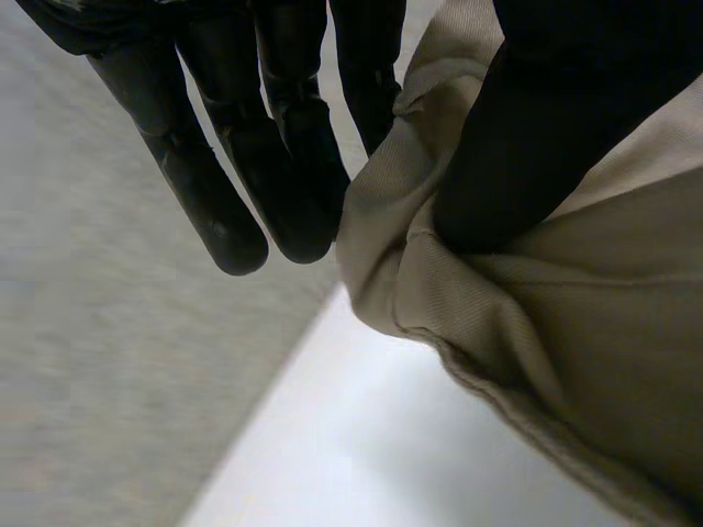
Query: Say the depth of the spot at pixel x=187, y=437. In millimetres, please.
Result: 465mm.
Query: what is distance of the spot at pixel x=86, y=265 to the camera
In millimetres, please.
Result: 443mm.
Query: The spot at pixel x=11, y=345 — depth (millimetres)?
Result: 407mm.
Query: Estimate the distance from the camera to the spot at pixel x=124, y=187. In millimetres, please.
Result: 469mm.
